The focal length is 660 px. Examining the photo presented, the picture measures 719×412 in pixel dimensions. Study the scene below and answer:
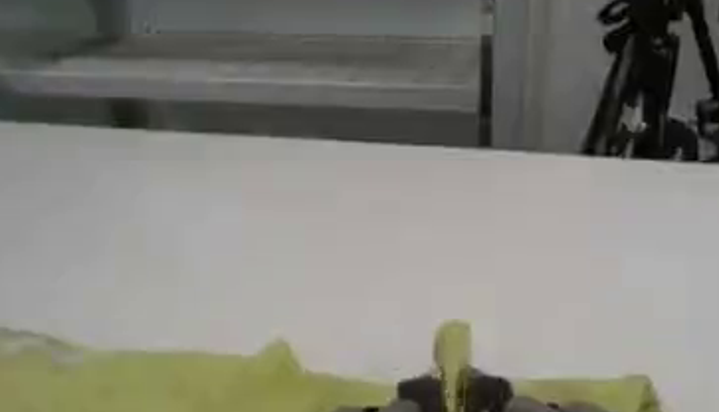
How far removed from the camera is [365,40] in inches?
54.63

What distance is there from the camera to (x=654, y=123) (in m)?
0.982

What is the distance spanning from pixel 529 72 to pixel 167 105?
0.847m

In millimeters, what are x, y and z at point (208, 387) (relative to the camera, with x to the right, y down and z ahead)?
(-67, 82, 302)

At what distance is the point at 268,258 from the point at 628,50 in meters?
0.799

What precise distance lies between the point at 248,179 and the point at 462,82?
2.000 feet

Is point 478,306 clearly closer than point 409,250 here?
Yes

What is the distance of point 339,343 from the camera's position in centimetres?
33.6

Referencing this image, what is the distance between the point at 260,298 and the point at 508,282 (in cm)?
14.4

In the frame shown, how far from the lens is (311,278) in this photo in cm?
40.0

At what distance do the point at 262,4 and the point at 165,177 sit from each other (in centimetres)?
99.3

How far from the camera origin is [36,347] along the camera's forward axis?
13.27 inches

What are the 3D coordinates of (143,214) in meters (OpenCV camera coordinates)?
(-0.158, 0.007, 0.508)

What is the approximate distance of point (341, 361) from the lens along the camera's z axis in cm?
32.2

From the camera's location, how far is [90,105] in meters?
1.582

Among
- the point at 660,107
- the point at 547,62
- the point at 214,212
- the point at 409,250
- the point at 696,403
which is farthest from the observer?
the point at 547,62

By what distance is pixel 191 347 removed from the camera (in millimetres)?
343

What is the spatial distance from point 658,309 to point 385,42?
43.25 inches

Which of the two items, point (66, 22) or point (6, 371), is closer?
point (6, 371)

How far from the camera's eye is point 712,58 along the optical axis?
41.35 inches

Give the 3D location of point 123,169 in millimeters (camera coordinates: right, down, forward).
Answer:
(-203, -31, 603)

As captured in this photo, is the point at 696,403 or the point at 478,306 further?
the point at 478,306

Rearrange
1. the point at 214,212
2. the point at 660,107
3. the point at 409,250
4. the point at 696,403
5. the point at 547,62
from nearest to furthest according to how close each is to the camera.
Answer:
the point at 696,403 < the point at 409,250 < the point at 214,212 < the point at 660,107 < the point at 547,62
